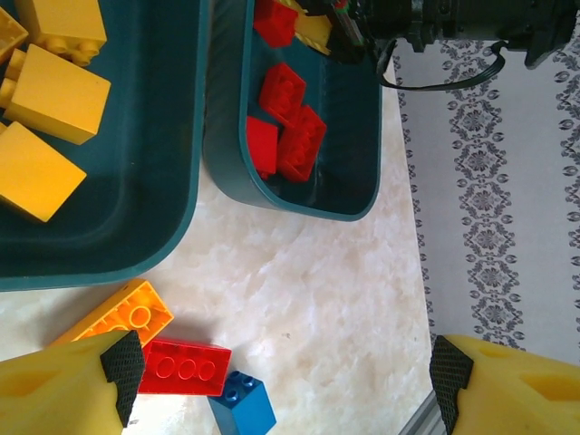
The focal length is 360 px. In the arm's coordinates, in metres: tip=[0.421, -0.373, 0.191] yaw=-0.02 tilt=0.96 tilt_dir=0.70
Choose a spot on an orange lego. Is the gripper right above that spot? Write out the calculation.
Orange lego: at (49, 94)
Going straight down, the gripper lands at: (77, 299)
Error right in the image ≈ -0.030 m
Error up in the image ≈ 0.105 m
Image right, in the arm's axes = (cos(yaw), sin(yaw)) = (cos(-0.02), sin(-0.02)) = (1.000, -0.020)
Image up, in the arm's axes = (-sin(yaw), cos(yaw)) = (0.020, 1.000)
Move = error right × image right + error up × image up = -0.030 × (1.000, -0.020) + 0.105 × (0.020, 1.000) = (-0.028, 0.106) m
New position = tip + move = (0.421, -0.373) + (-0.028, 0.106) = (0.393, -0.267) m
Distance to move = √((-0.028)² + 0.106²) = 0.110 m
Lined up (within 0.02 m)? 0.110 ≥ 0.02, so no
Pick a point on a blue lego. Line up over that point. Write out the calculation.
Blue lego: at (242, 410)
Going straight down, the gripper lands at: (77, 299)
Error right in the image ≈ 0.103 m
Error up in the image ≈ -0.082 m
Image right, in the arm's axes = (cos(yaw), sin(yaw)) = (cos(-0.02), sin(-0.02)) = (1.000, -0.020)
Image up, in the arm's axes = (-sin(yaw), cos(yaw)) = (0.020, 1.000)
Move = error right × image right + error up × image up = 0.103 × (1.000, -0.020) + (-0.082) × (0.020, 1.000) = (0.101, -0.084) m
New position = tip + move = (0.421, -0.373) + (0.101, -0.084) = (0.522, -0.457) m
Distance to move = √(0.101² + (-0.084)²) = 0.131 m
Lined up before the move (within 0.02 m)? 0.131 ≥ 0.02, so no
